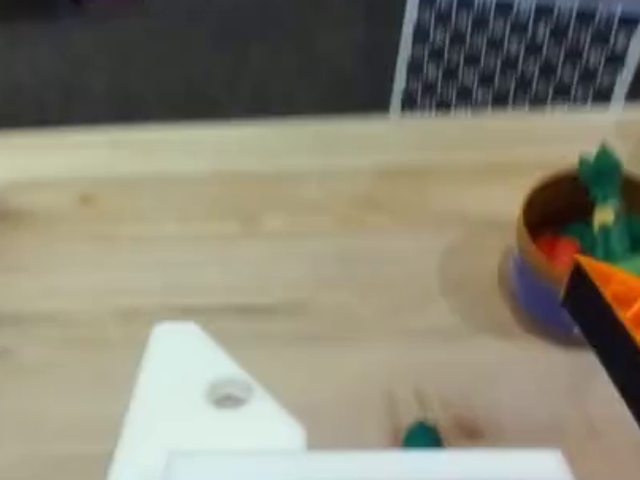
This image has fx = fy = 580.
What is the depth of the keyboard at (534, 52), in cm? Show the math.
Physical size ≈ 63.3 cm
Endpoints: (401, 42), (638, 60)
Size in pixels = √((638 − 401)² + (60 − 42)²) = 238 px
Distance from the camera = focal length × physical size / size in pixels = 580 × 63.3 / 238 = 154.3 cm
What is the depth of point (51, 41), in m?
2.71
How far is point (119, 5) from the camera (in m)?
2.89
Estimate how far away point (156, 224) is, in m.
0.61
